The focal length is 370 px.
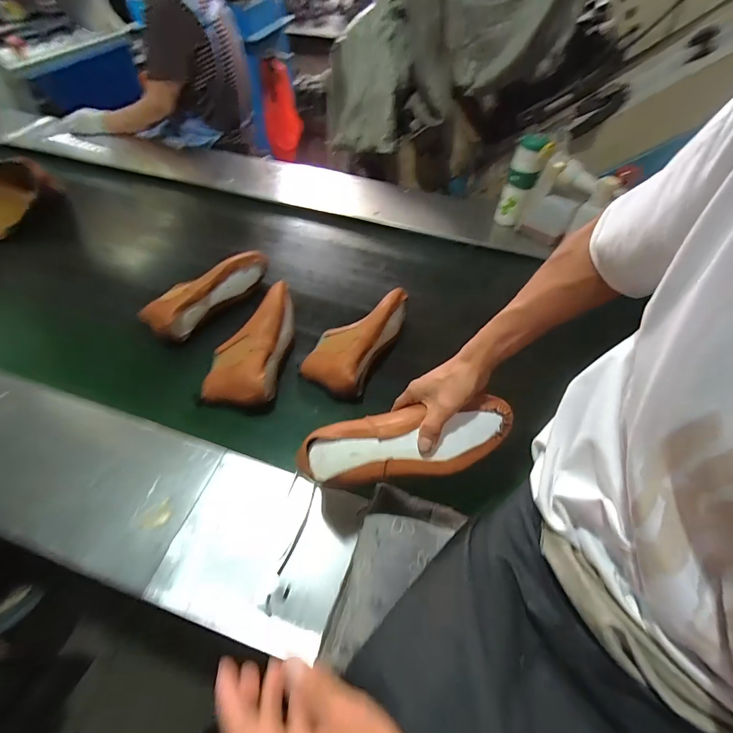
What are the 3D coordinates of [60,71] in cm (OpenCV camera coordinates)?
(-131.4, -126.7, 157.5)

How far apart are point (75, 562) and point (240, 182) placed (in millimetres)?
1048

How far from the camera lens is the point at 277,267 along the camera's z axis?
3.003 ft

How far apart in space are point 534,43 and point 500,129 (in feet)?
0.746

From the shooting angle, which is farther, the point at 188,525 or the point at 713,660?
the point at 188,525

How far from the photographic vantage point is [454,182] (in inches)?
54.50

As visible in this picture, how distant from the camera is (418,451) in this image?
18.47 inches

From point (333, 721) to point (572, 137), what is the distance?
1284mm

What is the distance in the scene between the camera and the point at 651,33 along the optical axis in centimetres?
101.2

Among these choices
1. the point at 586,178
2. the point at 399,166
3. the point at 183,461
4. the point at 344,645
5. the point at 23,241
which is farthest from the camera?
the point at 399,166

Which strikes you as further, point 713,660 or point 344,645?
point 344,645

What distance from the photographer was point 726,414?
0.193 m

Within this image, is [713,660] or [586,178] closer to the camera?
[713,660]

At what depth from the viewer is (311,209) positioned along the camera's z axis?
44.46 inches

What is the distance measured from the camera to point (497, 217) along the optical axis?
42.14 inches

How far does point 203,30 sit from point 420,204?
88.8 centimetres

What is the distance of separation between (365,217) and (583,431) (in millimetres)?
948

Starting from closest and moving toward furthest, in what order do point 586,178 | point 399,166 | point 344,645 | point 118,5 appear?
point 344,645 < point 586,178 < point 399,166 < point 118,5

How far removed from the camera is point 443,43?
41.75 inches

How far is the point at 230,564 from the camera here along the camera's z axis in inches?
21.15

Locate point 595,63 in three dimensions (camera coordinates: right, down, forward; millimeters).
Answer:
(669, -886, 1073)

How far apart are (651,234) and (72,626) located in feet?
4.838

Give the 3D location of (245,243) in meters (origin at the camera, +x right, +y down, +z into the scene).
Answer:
(-0.338, -0.345, 1.028)
